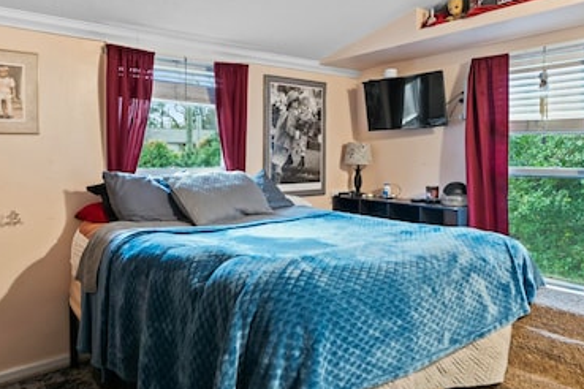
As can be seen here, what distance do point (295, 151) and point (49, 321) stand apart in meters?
2.24

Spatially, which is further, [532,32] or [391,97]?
[391,97]

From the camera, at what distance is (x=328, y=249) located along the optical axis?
1.90 m

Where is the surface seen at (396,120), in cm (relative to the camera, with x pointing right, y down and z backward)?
(91, -66, -390)

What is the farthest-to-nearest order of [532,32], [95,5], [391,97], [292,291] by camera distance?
[391,97]
[532,32]
[95,5]
[292,291]

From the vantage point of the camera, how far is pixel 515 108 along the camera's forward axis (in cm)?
332

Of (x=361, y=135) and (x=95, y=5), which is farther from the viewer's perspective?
(x=361, y=135)

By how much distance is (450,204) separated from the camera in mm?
3491

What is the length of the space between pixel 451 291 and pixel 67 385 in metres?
2.19

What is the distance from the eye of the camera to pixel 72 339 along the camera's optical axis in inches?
113

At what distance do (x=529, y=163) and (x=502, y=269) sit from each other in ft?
5.20

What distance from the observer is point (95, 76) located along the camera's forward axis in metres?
2.85

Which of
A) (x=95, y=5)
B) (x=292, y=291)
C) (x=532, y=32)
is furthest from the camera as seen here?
(x=532, y=32)

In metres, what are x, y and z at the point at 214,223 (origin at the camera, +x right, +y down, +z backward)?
(-0.45, 0.16, -2.61)

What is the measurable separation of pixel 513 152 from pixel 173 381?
290 cm

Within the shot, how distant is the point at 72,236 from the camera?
2.86 metres

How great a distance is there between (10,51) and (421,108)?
296cm

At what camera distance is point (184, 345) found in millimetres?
1565

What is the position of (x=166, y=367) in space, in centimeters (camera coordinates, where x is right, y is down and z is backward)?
(-45, 61, -166)

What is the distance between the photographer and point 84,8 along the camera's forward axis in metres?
2.57

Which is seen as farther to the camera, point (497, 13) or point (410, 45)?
point (410, 45)

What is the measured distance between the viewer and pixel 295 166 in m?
4.00

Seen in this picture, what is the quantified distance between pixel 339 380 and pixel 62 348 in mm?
2201
